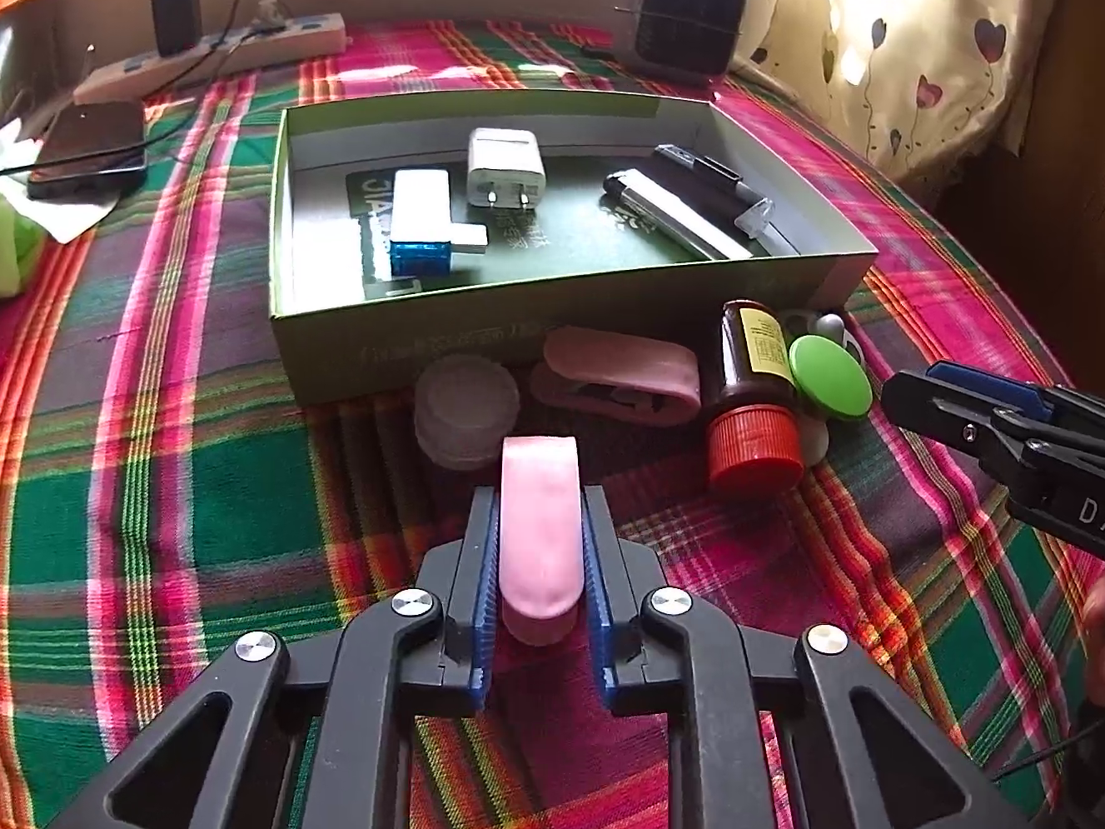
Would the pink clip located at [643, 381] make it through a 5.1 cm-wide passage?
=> Yes
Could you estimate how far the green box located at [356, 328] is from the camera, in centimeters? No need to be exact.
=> 12 cm
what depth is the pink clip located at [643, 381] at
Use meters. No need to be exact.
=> 0.14 m
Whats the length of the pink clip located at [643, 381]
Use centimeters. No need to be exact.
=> 5 cm
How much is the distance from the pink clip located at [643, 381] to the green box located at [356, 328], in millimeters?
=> 77 mm
